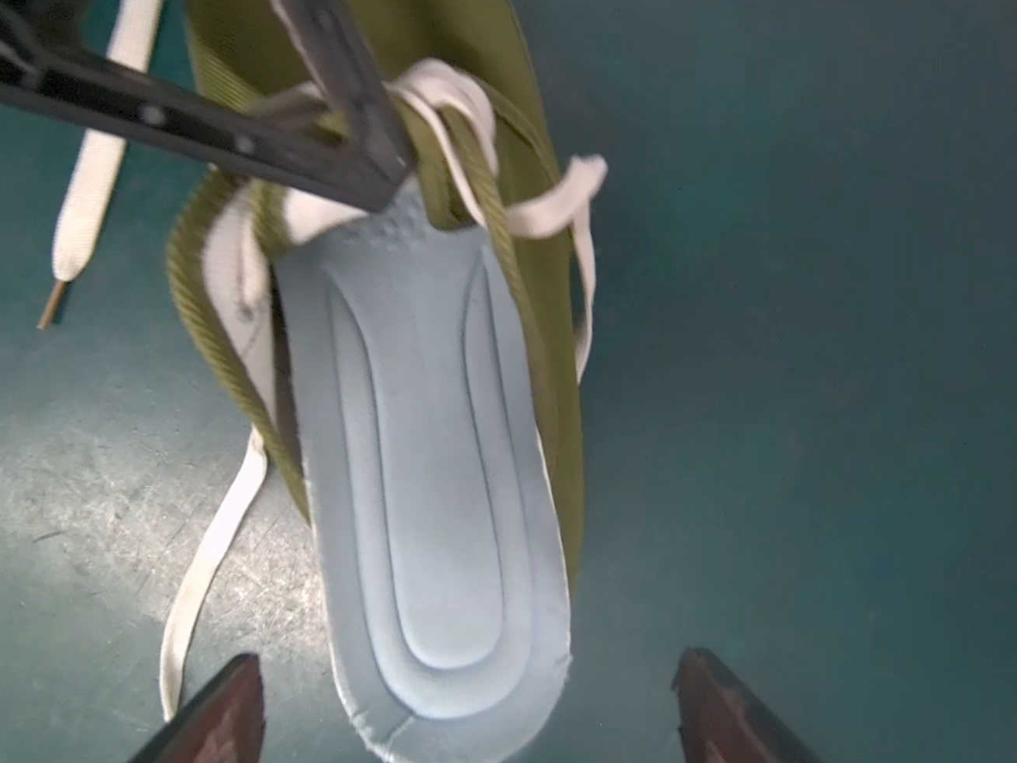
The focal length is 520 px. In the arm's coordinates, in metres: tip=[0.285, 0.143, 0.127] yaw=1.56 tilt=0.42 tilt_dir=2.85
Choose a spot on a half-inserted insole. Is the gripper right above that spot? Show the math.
Half-inserted insole: at (427, 457)
Spot straight below the gripper: (438, 587)
Error right in the picture ≈ -0.002 m
Error up in the picture ≈ 0.031 m
Picture right, in the arm's axes = (cos(yaw), sin(yaw)) = (cos(1.56), sin(1.56)) = (0.011, 1.000)
Picture up, in the arm's axes = (-sin(yaw), cos(yaw)) = (-1.000, 0.011)
Move = error right × picture right + error up × picture up = -0.002 × (0.011, 1.000) + 0.031 × (-1.000, 0.011) = (-0.031, -0.002) m
New position = tip + move = (0.285, 0.143) + (-0.031, -0.002) = (0.254, 0.141) m
Distance to move = √((-0.031)² + (-0.002)²) = 0.031 m
Lined up (within 0.02 m)? 0.031 ≥ 0.02, so no
